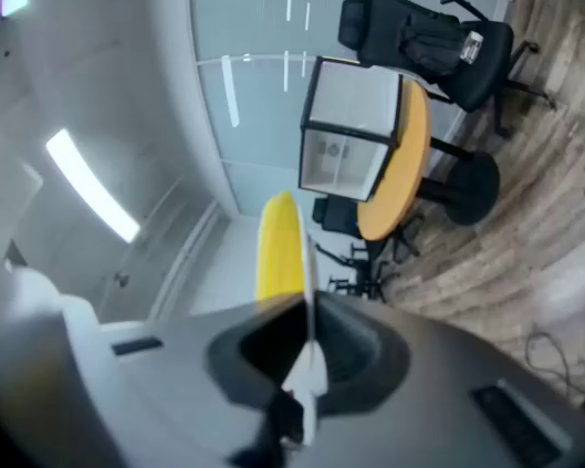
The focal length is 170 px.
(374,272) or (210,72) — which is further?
(374,272)

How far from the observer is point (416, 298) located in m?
1.209

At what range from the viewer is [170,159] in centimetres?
201.8

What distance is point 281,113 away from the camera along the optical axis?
1190 millimetres

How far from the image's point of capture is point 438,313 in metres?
0.911

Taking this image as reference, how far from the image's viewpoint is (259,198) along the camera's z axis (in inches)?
88.64

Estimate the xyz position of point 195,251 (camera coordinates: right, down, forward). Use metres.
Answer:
(-1.363, 0.269, 2.210)

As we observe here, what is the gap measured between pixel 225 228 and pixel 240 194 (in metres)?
0.782

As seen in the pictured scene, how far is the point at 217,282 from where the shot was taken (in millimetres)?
2332

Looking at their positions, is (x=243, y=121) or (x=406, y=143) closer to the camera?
(x=406, y=143)

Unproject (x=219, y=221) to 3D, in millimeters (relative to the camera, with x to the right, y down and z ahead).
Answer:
(-1285, -194, 2836)

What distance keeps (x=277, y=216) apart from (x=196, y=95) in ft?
6.223

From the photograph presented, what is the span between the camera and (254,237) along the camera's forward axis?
2614mm

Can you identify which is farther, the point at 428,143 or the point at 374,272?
the point at 374,272

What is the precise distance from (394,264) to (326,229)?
0.890 meters

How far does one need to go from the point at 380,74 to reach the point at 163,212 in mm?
3063

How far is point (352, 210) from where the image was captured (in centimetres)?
170.5
